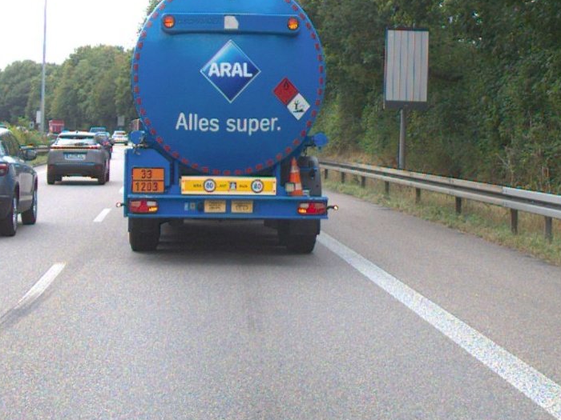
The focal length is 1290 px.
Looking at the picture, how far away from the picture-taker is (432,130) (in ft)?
138

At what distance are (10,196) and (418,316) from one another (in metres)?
9.15

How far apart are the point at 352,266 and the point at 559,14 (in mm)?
16179

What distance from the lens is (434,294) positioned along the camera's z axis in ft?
41.5

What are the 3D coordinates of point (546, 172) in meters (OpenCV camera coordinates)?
(6.33, -0.86, 31.08)

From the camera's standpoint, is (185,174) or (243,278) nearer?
(243,278)

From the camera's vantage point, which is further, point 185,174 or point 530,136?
point 530,136

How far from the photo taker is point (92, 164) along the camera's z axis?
124 ft

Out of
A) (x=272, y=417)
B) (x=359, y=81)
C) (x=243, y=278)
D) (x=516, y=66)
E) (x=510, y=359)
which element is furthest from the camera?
(x=359, y=81)

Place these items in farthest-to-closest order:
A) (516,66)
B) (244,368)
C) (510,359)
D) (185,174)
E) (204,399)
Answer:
(516,66) > (185,174) > (510,359) > (244,368) > (204,399)

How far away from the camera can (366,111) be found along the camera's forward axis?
2356 inches

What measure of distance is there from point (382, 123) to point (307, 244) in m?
39.9

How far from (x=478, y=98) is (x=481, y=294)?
2547 centimetres

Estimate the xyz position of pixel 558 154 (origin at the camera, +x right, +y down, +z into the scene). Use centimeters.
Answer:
(638, -124, 3005)

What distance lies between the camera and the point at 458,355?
9.06m

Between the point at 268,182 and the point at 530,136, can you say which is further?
the point at 530,136

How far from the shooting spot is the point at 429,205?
91.9ft

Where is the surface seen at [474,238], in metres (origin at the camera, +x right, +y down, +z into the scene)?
(2.95, 0.42, 19.98)

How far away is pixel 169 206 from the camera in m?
14.7

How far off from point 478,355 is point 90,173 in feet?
96.8

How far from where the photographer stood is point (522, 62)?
3439cm

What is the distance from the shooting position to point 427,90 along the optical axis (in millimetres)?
38741

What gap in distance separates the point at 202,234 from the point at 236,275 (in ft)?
19.8
